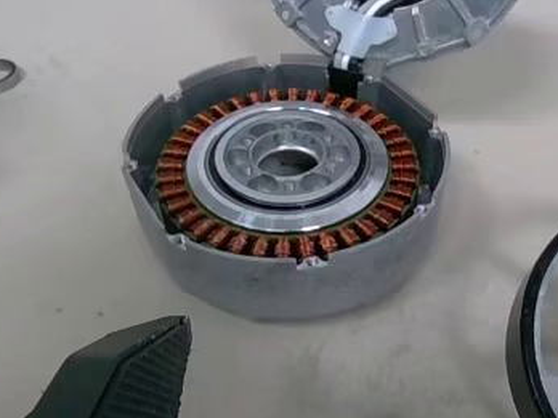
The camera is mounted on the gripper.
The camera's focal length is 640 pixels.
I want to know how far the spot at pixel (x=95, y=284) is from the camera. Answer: Estimated at 18.6 cm.
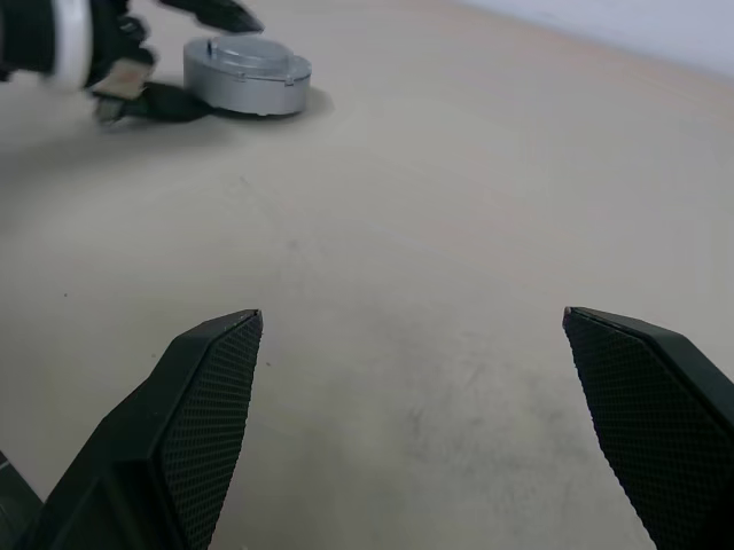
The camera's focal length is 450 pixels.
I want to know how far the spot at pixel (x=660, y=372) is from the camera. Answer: Estimated at 7.1 cm.
